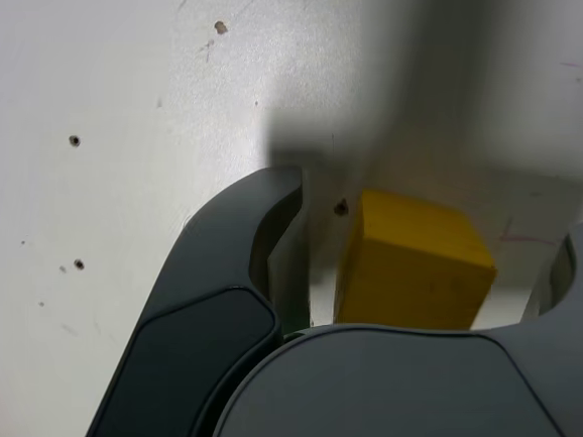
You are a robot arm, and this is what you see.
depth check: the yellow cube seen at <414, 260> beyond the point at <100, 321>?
nope

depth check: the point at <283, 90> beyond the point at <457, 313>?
yep

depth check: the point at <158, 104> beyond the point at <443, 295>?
yep

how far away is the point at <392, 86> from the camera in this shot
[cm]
approximately 13.2 cm

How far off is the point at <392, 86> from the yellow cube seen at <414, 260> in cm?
approximately 6.0 cm

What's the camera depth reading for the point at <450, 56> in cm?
approximately 12.6 cm

